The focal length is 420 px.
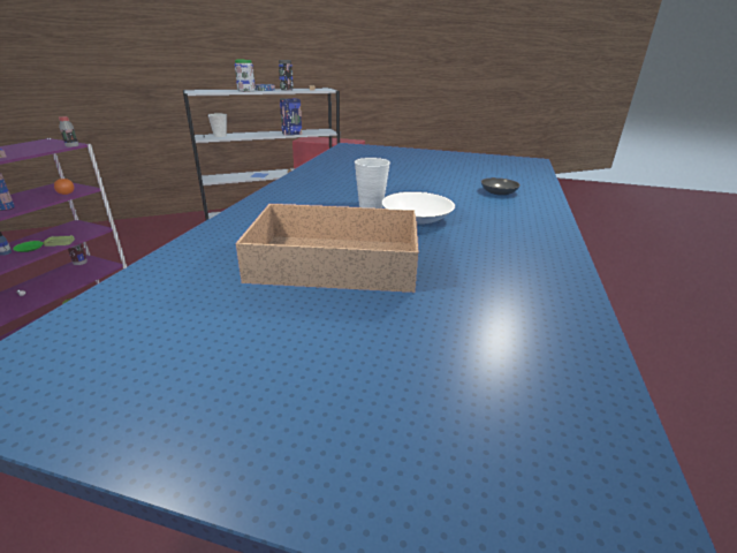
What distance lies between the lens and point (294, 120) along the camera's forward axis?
222.6cm

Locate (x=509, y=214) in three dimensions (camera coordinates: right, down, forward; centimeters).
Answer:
(35.4, -15.5, 104.8)

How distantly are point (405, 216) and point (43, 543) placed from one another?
1441 mm

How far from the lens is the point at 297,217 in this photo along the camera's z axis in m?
0.87

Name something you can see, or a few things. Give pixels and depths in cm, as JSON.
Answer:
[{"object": "bowl", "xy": [422, 205], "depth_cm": 106.1}, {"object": "cup", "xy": [371, 181], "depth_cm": 101.3}]

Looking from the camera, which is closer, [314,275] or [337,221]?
[314,275]

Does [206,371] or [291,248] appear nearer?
[206,371]

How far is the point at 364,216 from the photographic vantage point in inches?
33.73

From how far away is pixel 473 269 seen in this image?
2.586 feet

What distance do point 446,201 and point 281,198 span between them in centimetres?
43.6

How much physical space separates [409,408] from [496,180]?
0.94 m

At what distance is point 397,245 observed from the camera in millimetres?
865

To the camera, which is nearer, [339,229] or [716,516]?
[339,229]

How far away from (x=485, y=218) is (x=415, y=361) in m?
0.58

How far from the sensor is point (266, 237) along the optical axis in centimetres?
84.2

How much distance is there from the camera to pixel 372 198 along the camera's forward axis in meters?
1.04

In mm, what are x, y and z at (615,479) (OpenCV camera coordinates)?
(241, 198, 407)

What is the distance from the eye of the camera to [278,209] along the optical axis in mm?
863
